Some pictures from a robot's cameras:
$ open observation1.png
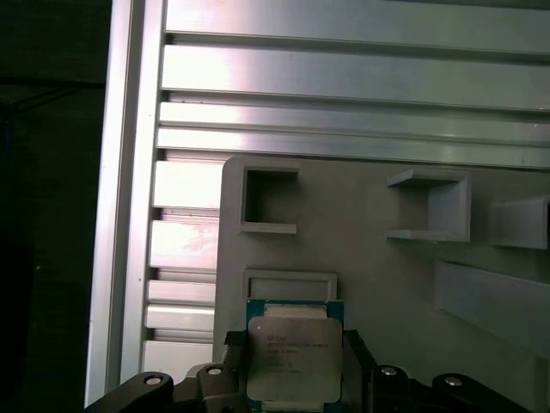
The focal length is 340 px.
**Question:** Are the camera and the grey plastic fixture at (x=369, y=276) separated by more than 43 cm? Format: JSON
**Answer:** {"answer": false}

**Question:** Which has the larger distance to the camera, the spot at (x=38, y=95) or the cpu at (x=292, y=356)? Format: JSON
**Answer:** {"answer": "spot at (x=38, y=95)"}

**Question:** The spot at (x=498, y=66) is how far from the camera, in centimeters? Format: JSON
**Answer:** {"answer_cm": 23.1}

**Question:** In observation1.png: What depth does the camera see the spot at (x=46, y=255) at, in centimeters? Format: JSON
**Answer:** {"answer_cm": 105.1}

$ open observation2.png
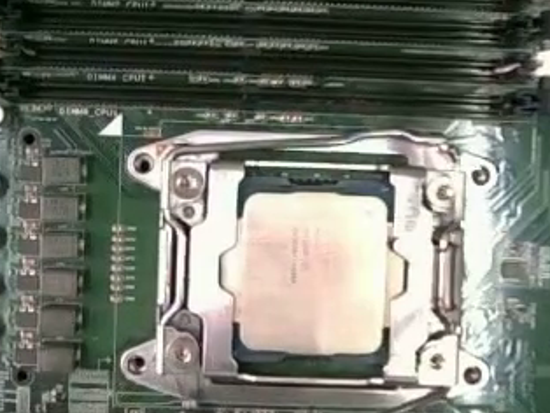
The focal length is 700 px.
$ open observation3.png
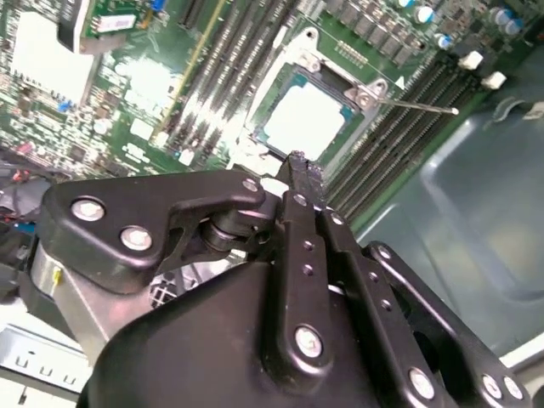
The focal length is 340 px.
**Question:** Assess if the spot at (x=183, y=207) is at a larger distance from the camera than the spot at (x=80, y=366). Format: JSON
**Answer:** {"answer": false}

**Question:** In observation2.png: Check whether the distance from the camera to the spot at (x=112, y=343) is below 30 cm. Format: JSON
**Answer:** {"answer": true}

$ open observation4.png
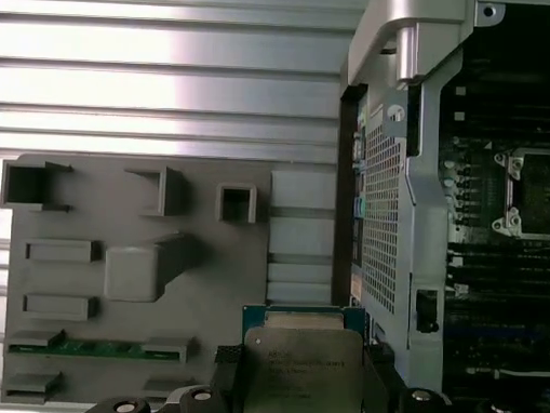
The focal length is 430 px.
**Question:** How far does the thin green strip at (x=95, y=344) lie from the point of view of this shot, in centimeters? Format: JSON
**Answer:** {"answer_cm": 35.6}

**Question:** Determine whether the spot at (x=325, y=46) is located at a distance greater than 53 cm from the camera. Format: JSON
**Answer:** {"answer": false}

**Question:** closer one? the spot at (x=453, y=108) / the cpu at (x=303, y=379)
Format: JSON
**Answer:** {"answer": "cpu at (x=303, y=379)"}

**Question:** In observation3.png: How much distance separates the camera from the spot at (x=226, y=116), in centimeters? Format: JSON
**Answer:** {"answer_cm": 23.2}

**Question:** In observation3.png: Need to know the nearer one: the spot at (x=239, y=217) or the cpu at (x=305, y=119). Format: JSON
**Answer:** {"answer": "spot at (x=239, y=217)"}

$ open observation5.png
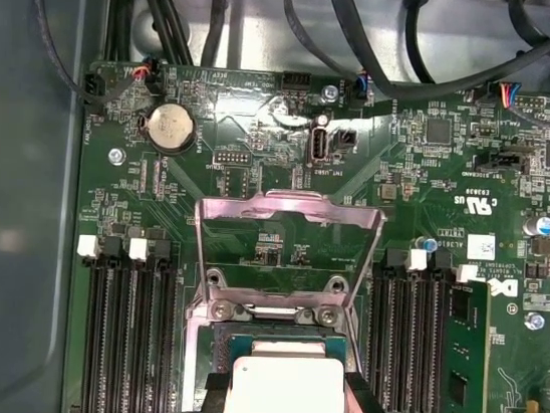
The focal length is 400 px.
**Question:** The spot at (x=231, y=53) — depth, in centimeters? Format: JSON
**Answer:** {"answer_cm": 20.0}

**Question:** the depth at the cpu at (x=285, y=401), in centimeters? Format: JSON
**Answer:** {"answer_cm": 14.4}

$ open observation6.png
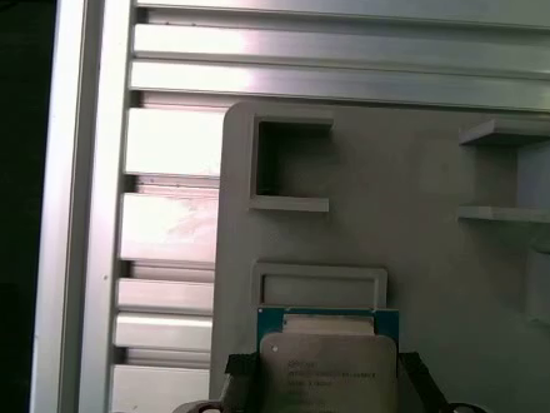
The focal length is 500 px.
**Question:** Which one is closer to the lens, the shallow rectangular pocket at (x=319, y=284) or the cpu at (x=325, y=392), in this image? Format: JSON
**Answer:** {"answer": "cpu"}

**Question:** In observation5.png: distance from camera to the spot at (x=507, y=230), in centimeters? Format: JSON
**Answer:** {"answer_cm": 18.6}

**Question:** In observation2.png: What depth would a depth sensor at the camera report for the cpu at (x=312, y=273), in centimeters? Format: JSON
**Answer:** {"answer_cm": 18.8}

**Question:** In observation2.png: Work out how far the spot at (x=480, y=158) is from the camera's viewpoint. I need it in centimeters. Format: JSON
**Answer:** {"answer_cm": 19.9}

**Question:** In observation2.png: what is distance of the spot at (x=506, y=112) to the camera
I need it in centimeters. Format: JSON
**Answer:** {"answer_cm": 19.8}

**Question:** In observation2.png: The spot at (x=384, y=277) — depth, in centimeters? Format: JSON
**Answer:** {"answer_cm": 19.0}

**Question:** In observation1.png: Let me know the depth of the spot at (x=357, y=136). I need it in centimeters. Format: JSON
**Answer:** {"answer_cm": 23.0}

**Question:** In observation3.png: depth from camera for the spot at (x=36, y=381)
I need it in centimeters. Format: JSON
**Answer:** {"answer_cm": 27.1}

